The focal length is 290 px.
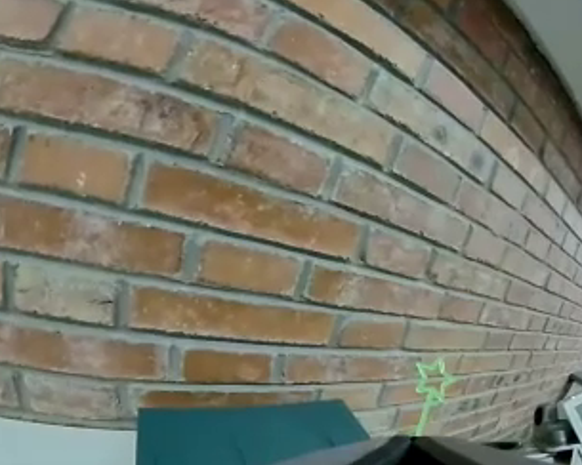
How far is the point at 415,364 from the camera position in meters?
0.417

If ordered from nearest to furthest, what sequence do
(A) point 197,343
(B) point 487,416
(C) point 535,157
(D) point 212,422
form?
1. (D) point 212,422
2. (A) point 197,343
3. (C) point 535,157
4. (B) point 487,416

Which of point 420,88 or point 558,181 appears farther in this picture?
point 558,181

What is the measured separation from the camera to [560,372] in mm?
692

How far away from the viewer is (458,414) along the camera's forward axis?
0.502m

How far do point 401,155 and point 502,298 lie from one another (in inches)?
14.99

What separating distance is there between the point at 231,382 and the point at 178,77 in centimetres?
32.2

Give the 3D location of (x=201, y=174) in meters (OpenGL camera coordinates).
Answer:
(-0.084, 0.055, -0.290)

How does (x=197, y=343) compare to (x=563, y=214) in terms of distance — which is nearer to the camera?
(x=197, y=343)

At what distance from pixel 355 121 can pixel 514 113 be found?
292 mm

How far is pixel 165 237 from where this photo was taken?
0.290 metres

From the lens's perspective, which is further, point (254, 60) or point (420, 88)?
point (420, 88)

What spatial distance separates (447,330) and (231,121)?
0.444 meters

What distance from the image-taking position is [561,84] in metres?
0.386

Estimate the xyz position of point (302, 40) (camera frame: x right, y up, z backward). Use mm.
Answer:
(0, 195, -288)

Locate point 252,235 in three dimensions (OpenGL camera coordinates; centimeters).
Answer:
(-3.9, -0.3, -31.2)

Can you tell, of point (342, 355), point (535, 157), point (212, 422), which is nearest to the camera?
point (212, 422)

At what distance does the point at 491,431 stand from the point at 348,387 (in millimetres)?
665

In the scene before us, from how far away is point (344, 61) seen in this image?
302mm

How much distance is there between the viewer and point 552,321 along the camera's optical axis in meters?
0.562

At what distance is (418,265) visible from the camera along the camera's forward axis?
1.244 feet

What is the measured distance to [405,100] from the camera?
12.87 inches

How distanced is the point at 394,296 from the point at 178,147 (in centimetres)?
31.0
